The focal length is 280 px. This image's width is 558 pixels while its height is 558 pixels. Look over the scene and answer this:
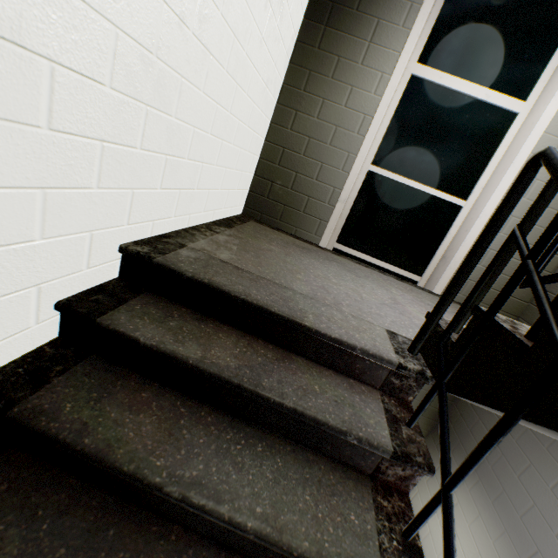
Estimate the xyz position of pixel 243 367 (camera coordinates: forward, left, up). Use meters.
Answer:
(1.09, 0.14, -0.35)

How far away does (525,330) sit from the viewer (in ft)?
3.31

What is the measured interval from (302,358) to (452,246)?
91.6 inches

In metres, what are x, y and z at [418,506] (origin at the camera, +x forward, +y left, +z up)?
(3.06, -1.53, -2.49)

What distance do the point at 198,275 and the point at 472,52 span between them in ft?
9.92

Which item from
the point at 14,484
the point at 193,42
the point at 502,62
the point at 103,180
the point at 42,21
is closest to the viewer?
the point at 42,21

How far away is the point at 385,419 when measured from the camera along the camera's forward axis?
1112mm

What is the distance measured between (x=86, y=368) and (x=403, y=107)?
3.11m

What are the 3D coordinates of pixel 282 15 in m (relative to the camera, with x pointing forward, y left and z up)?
(1.97, -0.03, 1.86)

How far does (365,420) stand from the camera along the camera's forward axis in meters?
1.07

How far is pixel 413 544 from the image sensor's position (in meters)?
0.89

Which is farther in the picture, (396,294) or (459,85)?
(459,85)

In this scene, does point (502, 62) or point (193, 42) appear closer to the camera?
point (193, 42)

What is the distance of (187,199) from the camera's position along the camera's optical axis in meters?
1.71

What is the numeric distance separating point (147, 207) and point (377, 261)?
2410 mm

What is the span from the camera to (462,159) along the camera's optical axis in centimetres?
264

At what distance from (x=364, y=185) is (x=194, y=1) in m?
2.13

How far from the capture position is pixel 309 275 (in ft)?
6.09

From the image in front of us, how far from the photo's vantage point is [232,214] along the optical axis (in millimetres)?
2699

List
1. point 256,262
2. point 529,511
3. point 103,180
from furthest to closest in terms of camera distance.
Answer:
point 529,511 → point 256,262 → point 103,180

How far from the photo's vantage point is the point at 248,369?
3.58 ft

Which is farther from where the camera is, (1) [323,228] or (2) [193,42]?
(1) [323,228]

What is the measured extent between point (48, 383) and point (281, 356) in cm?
84
